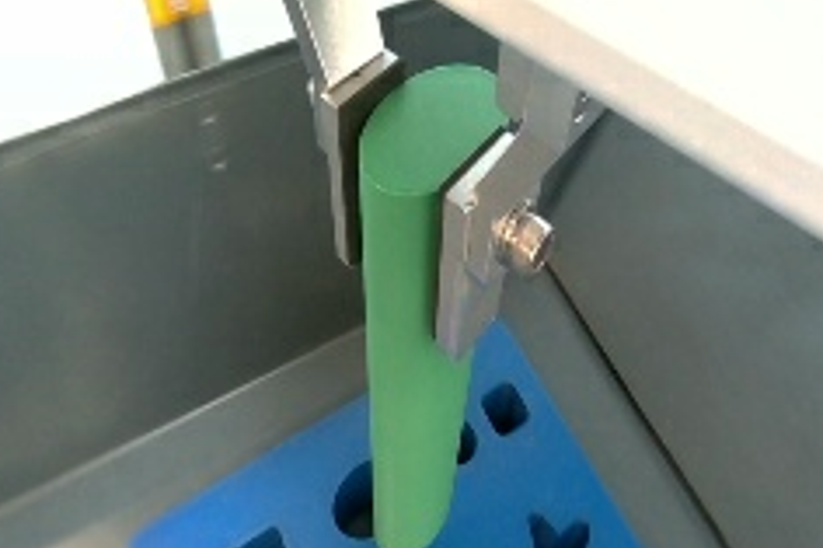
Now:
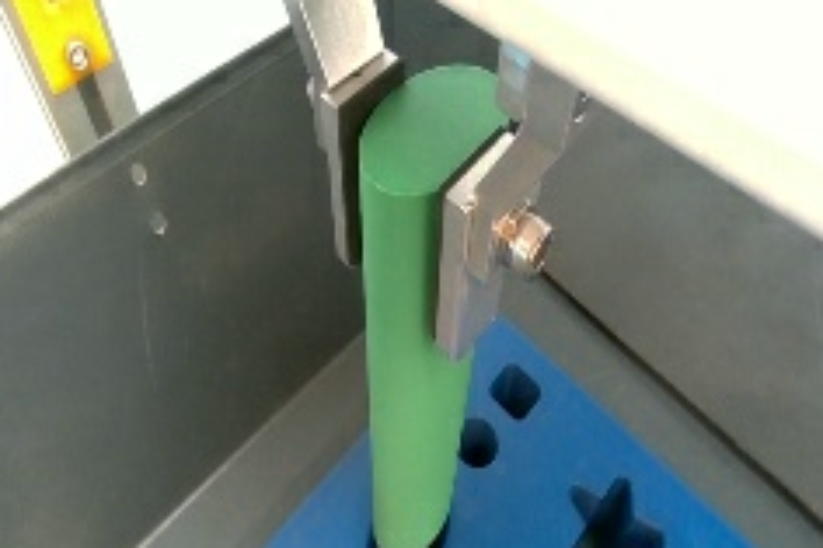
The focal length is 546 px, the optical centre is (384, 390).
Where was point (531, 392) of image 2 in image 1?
[520, 415]
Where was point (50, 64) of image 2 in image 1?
[154, 1]
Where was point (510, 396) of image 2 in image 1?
[506, 413]
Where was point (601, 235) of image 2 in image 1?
[636, 293]
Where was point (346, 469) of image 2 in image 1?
[336, 423]
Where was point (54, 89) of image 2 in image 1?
[155, 20]
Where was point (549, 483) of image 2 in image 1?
[512, 501]
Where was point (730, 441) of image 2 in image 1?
[718, 534]
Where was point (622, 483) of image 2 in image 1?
[583, 528]
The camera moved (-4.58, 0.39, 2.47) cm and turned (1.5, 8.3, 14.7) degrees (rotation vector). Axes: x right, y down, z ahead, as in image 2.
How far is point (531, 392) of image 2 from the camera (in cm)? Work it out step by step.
Match in image 1: (520, 415)
Lens distortion: small
Corrected for the turn = (520, 415) rotated by (-1.5, -8.3, -14.7) degrees = (443, 404)
Disparity in x = 443 - 531 = -88 px
Pixels from centre = 443 - 384 = 59 px
Depth = (focal length * move right - pixels from centre * move ahead) / disparity = (546 * (-4.58) - 59 * 2.47) / (-88) = (-2500.68 - 145.73) / (-88) = -2646.41 / (-88) = 30.1 cm
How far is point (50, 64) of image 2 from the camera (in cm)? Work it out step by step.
Match in image 1: (154, 1)
Lens distortion: small, but non-square pixels can throw off triangulation
Depth by eye: about 24.8 cm
